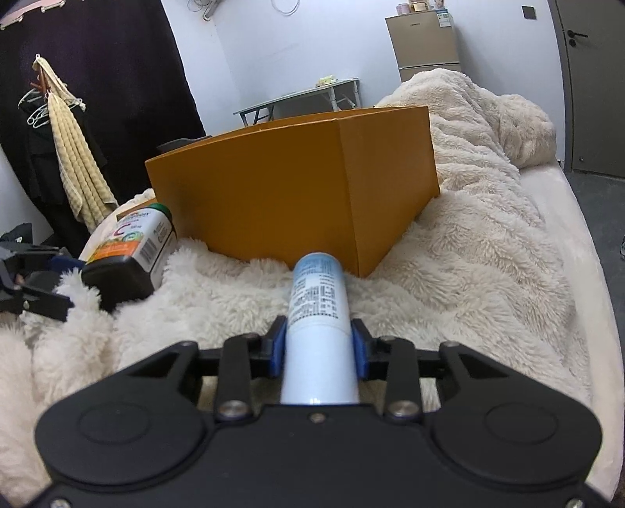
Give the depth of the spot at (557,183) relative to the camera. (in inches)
20.3 in
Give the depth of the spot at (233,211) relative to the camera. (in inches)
9.7 in
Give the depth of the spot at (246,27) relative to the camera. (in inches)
79.1 in
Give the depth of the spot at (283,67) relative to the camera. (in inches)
84.1 in
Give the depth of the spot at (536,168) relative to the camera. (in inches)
23.3 in
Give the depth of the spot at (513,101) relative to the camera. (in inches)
25.8 in
